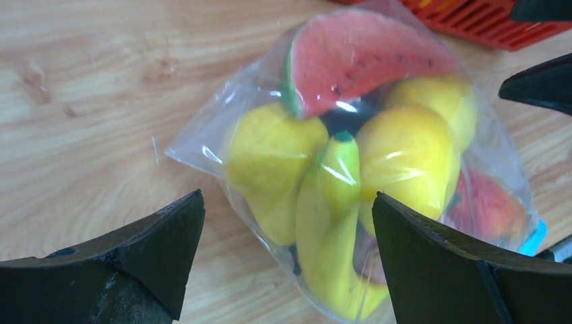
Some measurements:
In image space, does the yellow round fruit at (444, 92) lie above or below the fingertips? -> Above.
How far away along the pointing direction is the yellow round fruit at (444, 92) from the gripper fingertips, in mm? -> 89 mm.
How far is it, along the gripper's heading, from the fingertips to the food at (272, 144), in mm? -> 25 mm.
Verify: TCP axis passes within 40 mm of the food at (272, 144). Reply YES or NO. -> YES.
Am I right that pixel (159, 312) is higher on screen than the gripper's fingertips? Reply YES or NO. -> NO.
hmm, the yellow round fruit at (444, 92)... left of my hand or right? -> Right.
